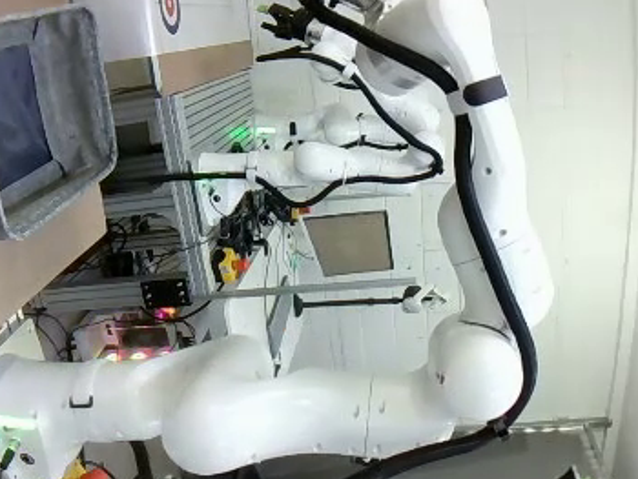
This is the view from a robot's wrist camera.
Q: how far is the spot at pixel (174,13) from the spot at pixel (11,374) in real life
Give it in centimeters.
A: 126 centimeters
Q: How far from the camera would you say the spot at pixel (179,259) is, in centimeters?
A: 254 centimeters
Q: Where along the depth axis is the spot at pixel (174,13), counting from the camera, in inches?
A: 71 inches
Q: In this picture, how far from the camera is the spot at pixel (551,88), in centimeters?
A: 322 centimeters
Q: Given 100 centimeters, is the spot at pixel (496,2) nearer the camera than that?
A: No
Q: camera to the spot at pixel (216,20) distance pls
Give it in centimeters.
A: 223 centimeters
